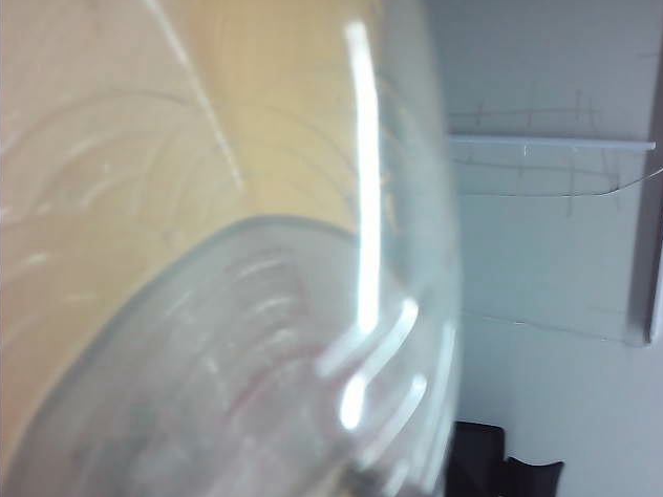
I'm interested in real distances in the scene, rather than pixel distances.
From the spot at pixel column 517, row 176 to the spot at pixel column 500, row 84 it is 0.33 m.
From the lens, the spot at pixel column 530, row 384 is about 1.65 m away.
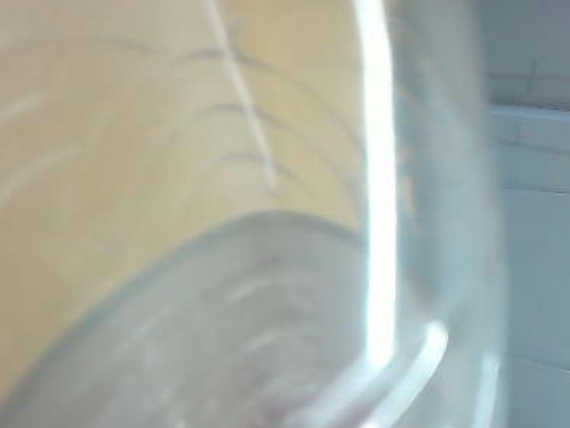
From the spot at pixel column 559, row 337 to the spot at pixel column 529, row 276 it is 0.17 m.
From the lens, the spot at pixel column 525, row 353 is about 1.65 m away.
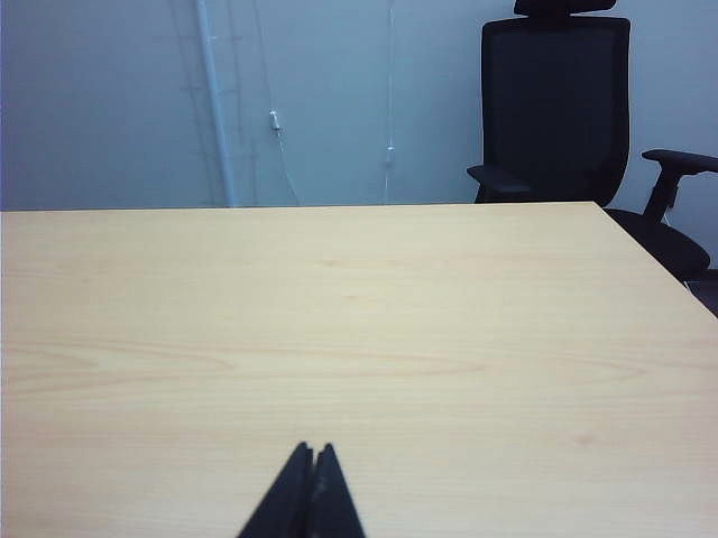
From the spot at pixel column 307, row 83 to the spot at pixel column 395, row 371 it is 1.60 m.
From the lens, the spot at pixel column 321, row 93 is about 1.80 m away.
